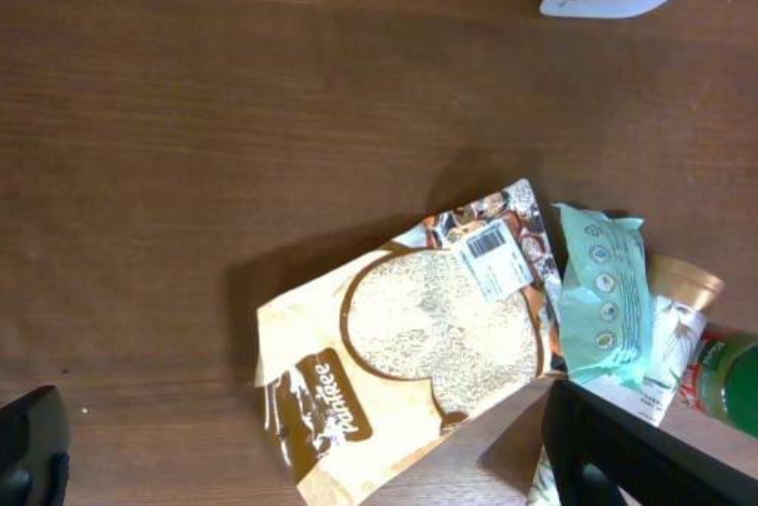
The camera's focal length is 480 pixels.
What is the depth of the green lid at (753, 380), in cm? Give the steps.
Real size ≈ 5.5 cm
Endpoints: (753, 347), (753, 435)
Size in the image = 435 - 347 = 88 px
Depth = focal length · real size / size in the image = 480 · 5.5 / 88 = 30.0 cm
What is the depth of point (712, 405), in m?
0.326
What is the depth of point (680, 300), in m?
0.323
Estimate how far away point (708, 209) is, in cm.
37.6
